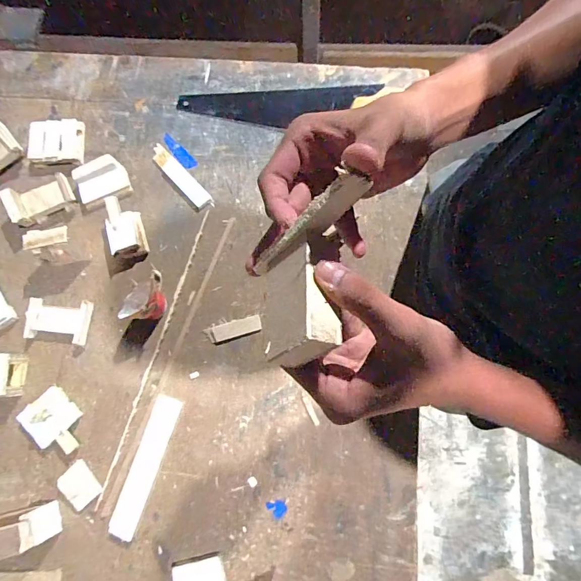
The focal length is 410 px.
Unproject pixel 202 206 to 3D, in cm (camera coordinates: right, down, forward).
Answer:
(-14.4, -13.8, 66.6)

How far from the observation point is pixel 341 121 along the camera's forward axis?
0.27 metres

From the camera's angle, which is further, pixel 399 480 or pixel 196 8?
pixel 196 8

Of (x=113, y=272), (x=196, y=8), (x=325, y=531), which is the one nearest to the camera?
(x=325, y=531)

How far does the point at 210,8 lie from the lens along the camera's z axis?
119.8 centimetres

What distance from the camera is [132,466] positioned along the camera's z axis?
605 mm

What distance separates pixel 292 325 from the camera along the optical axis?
0.780 ft

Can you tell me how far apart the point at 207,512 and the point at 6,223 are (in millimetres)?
571

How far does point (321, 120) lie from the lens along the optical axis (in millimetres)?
269

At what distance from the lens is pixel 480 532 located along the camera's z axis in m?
1.26

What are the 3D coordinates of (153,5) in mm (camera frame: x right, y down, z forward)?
(-415, -862, 1228)

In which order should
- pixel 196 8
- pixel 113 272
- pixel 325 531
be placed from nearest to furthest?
pixel 325 531
pixel 113 272
pixel 196 8

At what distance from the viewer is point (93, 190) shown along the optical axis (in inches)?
26.26

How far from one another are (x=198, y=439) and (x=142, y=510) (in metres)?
0.12

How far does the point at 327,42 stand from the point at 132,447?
132.5 centimetres

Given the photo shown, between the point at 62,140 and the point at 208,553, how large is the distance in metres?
0.69

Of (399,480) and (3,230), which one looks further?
(3,230)

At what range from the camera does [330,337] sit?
22.9 centimetres

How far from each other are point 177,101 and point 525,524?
1521mm

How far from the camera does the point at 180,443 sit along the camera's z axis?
1.998 ft

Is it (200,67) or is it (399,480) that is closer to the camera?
(399,480)

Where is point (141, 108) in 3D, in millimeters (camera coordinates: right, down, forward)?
(-258, -315, 702)

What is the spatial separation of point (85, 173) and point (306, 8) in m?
0.91
